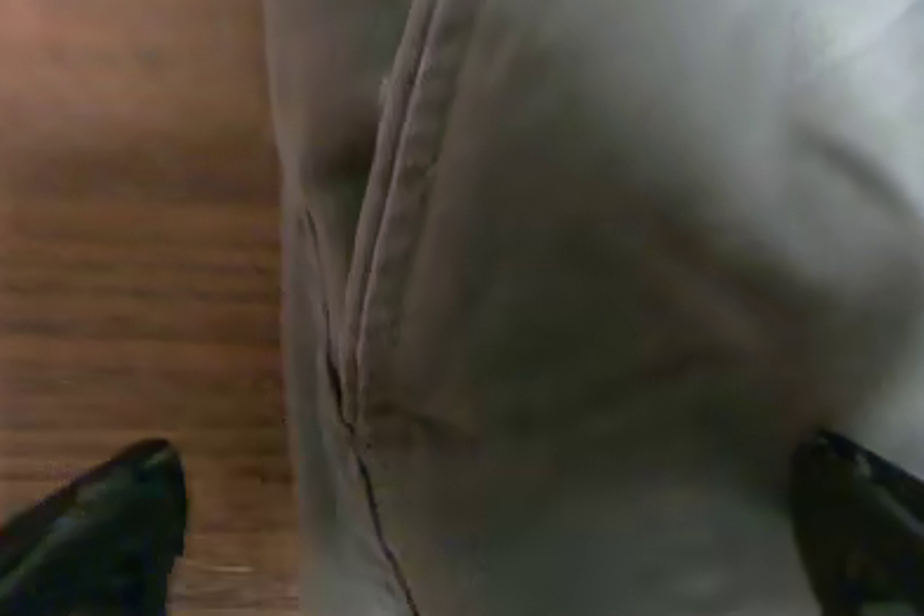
| remaining stroke from the jaw tips to the grey shorts at column 722, row 137 | 4cm |
| L/R offset from the jaws to the grey shorts at column 722, row 137 | 4cm right |
